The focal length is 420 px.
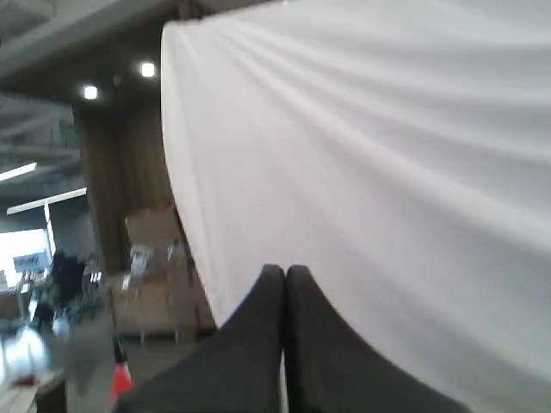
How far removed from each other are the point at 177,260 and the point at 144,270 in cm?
35.2

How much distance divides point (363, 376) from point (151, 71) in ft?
12.532

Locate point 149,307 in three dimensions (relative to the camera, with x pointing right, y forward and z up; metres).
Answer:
(-1.046, 3.568, -0.992)

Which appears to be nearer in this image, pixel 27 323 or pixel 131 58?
pixel 131 58

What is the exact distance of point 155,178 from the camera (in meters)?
3.954

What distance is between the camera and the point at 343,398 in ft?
0.187

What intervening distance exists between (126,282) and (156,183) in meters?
0.917

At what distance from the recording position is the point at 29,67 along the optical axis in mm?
3372

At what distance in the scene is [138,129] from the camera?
4016 millimetres

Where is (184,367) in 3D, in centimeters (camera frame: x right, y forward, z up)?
(-1.4, 6.6, -2.8)

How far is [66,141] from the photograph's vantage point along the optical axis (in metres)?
4.508

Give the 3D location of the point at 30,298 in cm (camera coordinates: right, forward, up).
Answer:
(-262.2, 460.8, -117.3)

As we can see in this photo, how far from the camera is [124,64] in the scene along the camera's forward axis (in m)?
3.457

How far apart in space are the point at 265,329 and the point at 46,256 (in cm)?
528.6

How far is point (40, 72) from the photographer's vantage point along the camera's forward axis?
345.8 centimetres

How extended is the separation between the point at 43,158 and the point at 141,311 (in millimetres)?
2348

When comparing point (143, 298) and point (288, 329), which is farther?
point (143, 298)

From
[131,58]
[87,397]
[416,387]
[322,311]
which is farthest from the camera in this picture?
[131,58]

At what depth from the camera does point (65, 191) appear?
470.7cm

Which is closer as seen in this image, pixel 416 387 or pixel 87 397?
pixel 416 387

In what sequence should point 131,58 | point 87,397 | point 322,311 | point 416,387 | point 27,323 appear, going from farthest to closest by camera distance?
1. point 27,323
2. point 131,58
3. point 87,397
4. point 322,311
5. point 416,387

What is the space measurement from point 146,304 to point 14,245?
2202 millimetres

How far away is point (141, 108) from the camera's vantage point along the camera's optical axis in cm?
401.7
